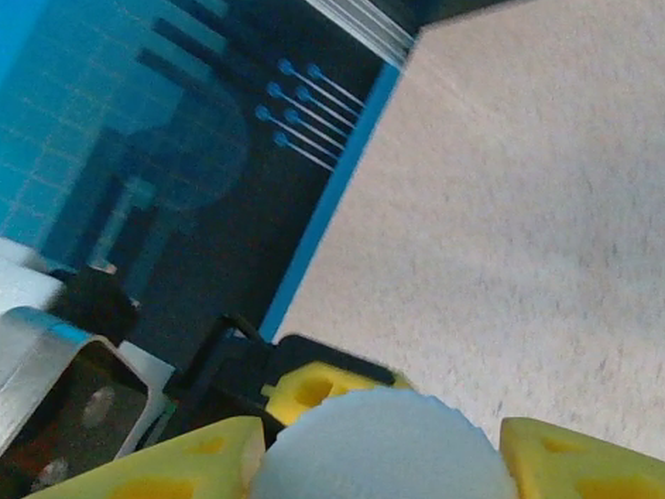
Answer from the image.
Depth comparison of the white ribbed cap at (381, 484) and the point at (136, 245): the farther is the point at (136, 245).
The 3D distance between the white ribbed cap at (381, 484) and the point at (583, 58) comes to 507 mm.
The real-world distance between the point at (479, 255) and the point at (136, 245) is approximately 452 mm.
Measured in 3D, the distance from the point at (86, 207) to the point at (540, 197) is 534 mm.
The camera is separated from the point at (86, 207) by 699 mm.
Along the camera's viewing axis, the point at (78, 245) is 701 mm out.
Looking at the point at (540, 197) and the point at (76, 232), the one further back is the point at (76, 232).
